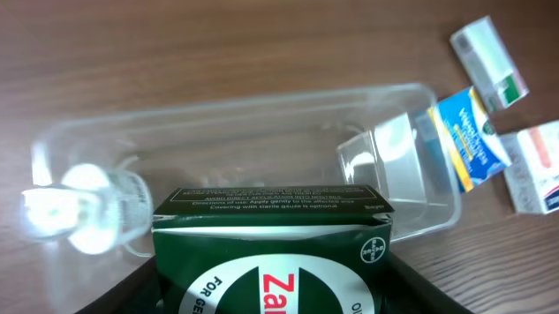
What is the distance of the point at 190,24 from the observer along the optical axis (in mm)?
320

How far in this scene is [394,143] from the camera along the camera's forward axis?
32.9 cm

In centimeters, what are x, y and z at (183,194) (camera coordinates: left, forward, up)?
(2.9, 8.7, -1.1)

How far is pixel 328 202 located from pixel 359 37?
0.340 m

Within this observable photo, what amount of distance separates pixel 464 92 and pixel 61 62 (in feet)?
1.490

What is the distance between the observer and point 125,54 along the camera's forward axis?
301mm

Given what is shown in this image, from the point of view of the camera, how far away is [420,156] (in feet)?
1.171

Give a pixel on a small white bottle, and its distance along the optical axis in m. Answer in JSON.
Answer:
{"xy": [79, 210], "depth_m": 0.174}

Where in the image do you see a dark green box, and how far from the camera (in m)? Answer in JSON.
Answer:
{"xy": [274, 254], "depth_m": 0.071}

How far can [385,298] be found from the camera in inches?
3.10

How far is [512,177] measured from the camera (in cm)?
37.7

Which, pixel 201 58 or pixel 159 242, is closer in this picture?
pixel 159 242

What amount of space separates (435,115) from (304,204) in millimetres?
325

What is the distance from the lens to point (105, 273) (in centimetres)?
26.8

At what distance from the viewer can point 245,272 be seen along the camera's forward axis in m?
0.072

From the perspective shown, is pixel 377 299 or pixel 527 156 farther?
pixel 527 156

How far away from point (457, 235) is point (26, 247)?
463 millimetres

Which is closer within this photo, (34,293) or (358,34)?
(34,293)

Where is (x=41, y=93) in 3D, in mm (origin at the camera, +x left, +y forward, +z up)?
(234, 278, 62)
